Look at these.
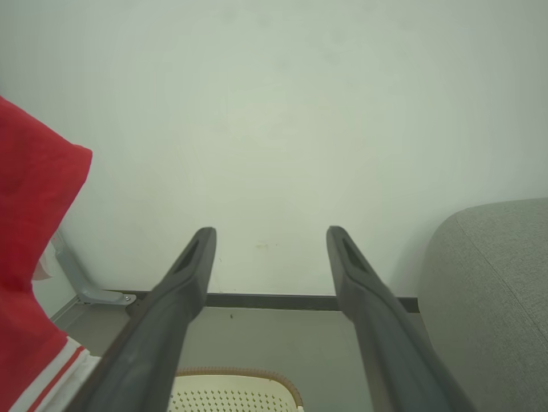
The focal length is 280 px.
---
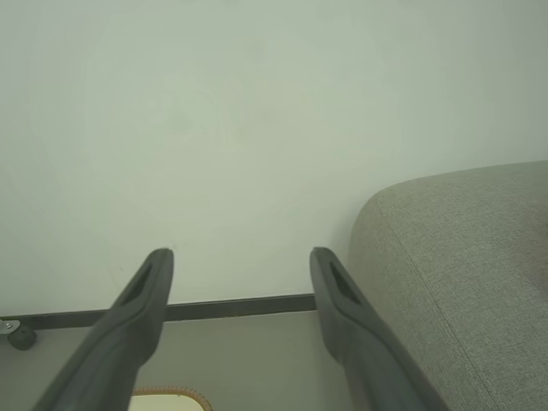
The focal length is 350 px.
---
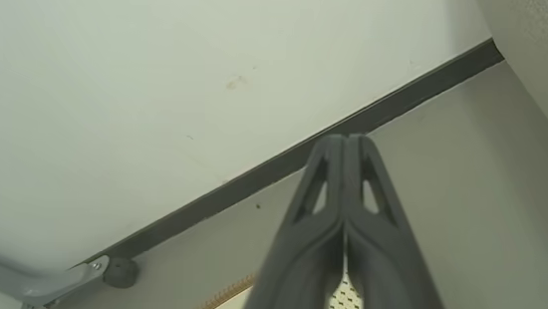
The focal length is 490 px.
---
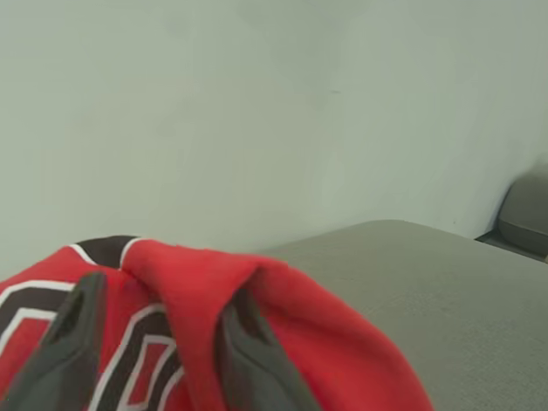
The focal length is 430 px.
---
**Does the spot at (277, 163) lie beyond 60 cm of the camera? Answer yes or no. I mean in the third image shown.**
yes

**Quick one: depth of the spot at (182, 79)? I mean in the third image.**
The spot at (182, 79) sits about 73.2 cm away.

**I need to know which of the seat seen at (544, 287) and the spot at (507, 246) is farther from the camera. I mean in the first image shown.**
Farther: the spot at (507, 246)

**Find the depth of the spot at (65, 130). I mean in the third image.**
Roughly 80.5 cm.

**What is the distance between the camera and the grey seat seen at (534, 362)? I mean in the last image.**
Close to 41.6 cm.

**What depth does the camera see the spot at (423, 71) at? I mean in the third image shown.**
Roughly 70.7 cm from the viewpoint.

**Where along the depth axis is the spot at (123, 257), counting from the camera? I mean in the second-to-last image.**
About 101.3 cm.

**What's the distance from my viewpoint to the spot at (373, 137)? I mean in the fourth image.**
Looks like 76.9 cm.

